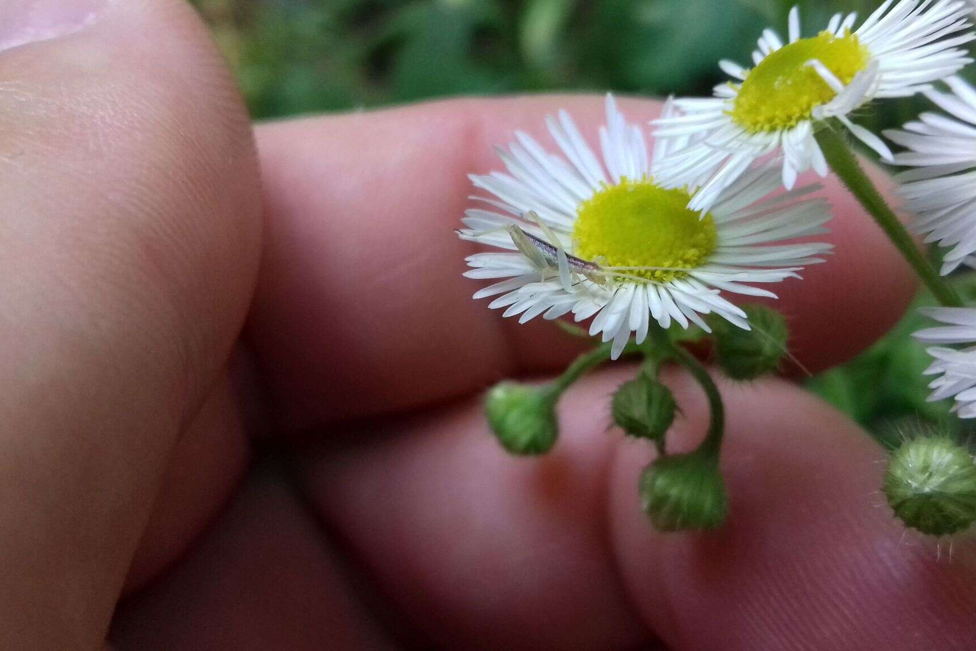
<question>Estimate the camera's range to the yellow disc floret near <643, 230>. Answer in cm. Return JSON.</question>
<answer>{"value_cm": 6.4}</answer>
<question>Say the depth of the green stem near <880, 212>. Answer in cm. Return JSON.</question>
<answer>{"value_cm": 6.3}</answer>
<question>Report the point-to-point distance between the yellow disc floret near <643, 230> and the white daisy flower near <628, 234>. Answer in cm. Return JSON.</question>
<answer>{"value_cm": 0.1}</answer>
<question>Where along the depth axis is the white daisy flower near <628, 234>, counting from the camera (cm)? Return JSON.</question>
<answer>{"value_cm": 6.5}</answer>
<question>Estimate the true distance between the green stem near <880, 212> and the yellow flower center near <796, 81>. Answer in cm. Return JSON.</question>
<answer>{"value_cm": 0.8}</answer>
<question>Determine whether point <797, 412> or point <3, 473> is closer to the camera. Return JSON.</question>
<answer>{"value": "point <3, 473>"}</answer>
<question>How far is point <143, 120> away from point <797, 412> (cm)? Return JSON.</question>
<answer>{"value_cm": 4.6}</answer>
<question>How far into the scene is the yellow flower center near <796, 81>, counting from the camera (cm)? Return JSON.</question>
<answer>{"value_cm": 6.1}</answer>
